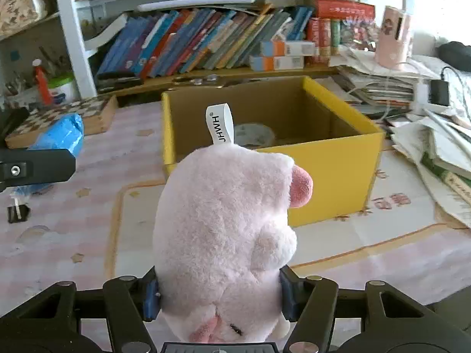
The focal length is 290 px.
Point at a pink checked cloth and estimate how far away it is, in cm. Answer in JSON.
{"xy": [28, 249], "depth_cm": 33.9}
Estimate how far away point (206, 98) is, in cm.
42.8
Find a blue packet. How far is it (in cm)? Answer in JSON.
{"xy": [61, 136], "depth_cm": 14.9}
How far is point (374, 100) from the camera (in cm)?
58.0
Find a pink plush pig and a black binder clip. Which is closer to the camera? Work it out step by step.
Pink plush pig: at (224, 238), depth ≈ 10.4 cm
Black binder clip: at (17, 213), depth ≈ 38.7 cm
Compare the depths: 10.4 < 38.7
Answer: pink plush pig
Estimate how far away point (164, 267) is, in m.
0.106
